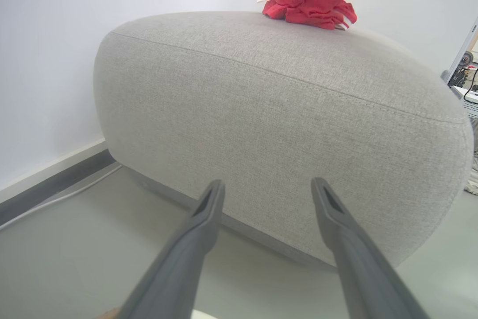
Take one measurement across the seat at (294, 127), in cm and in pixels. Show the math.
True span ≈ 49.7 cm
Edges: (105, 36), (451, 204)
Span in the image = √((451 − 105)² + (204 − 36)²) = 385 px
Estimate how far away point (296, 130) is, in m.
0.234
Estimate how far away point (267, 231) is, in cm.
31.1
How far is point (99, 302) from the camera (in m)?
0.298
